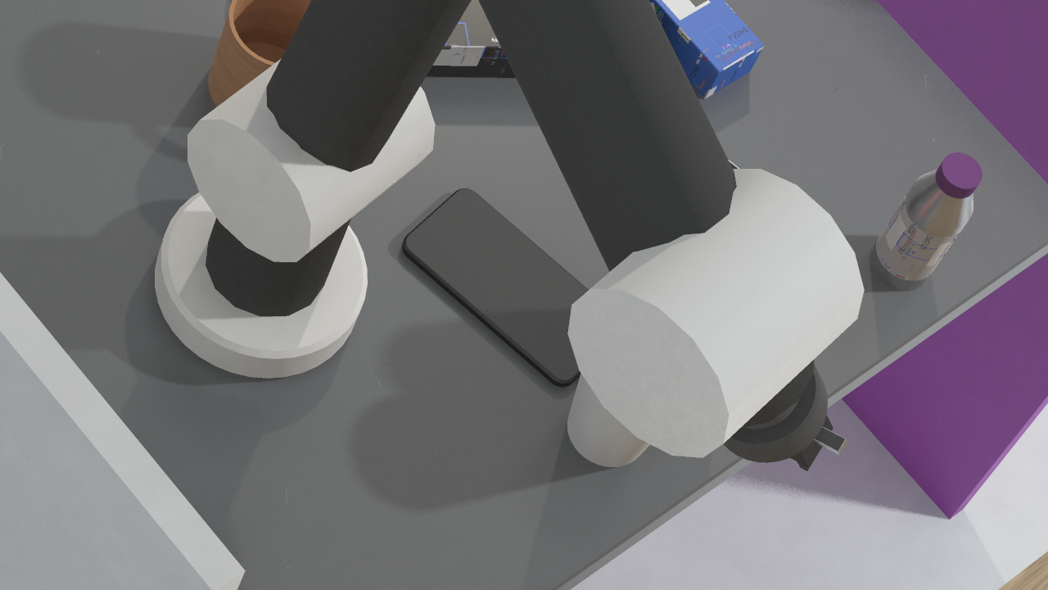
[INFO] point 822,369 observed depth (metres): 2.43
[INFO] d(point 514,277, point 458,50) (metres): 0.18
[INFO] the phone at 500,280 camera depth (metres): 2.39
[INFO] the bottle at 926,224 distance from viewpoint (metres): 2.41
[INFO] point 458,50 distance from viewpoint (metres): 2.44
[INFO] camera depth of point 918,286 (metres): 2.48
